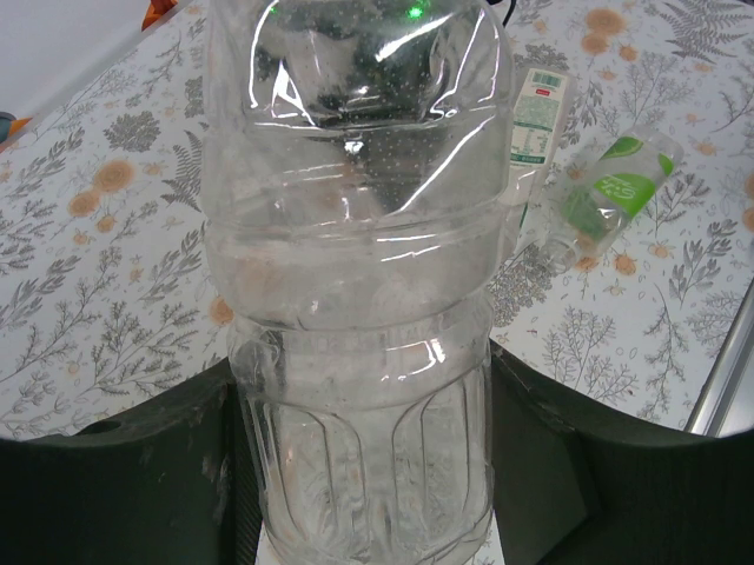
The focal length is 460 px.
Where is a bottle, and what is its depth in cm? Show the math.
Position in the image: (640, 161)
Opposite edges: (549, 267), (663, 134)
Size in pixels = √((663 - 549)² + (267 - 134)²) = 175 px
True size ≈ 15.4 cm
Distance = focal length × true size / size in pixels = 460 × 15.4 / 175 = 40.5 cm
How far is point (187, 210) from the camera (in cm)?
46.3
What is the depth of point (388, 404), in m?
0.103
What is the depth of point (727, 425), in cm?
36.6
